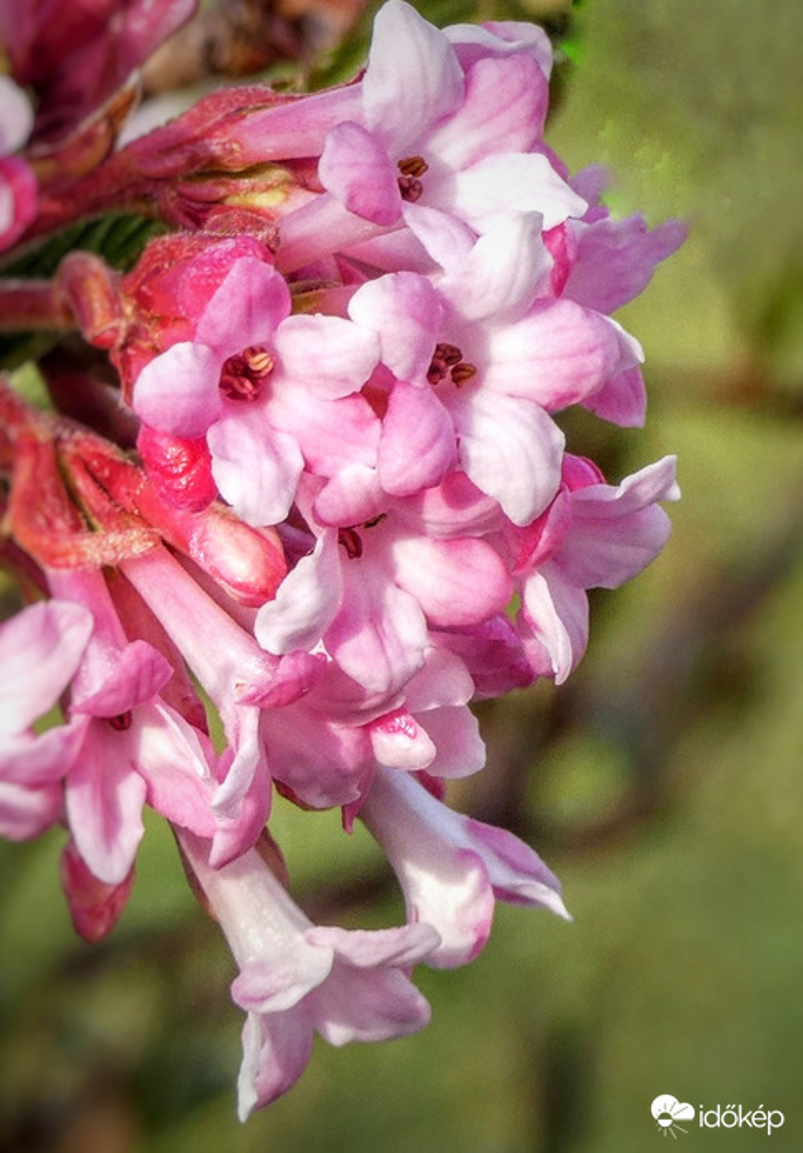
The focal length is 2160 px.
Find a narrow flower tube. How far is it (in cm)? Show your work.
Location: (305, 972)
Edge pixels: (179, 842), (389, 1038)
Apparent size = sqrt((389 - 179)^2 + (1038 - 842)^2) = 287 px
True size ≈ 1.4 cm
Distance = focal length * true size / apparent size = 2160 * 1.4 / 287 = 10.5 cm
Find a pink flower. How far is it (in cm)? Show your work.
Location: (225, 688)
Edge pixels: (165, 552), (255, 838)
Apparent size = sqrt((255 - 165)^2 + (838 - 552)^2) = 300 px
True size ≈ 1.3 cm
Distance = focal length * true size / apparent size = 2160 * 1.3 / 300 = 9.4 cm
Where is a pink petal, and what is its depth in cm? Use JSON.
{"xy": [557, 354], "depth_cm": 9.3}
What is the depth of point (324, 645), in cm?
9.3
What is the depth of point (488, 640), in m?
0.097
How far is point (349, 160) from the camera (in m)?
0.090
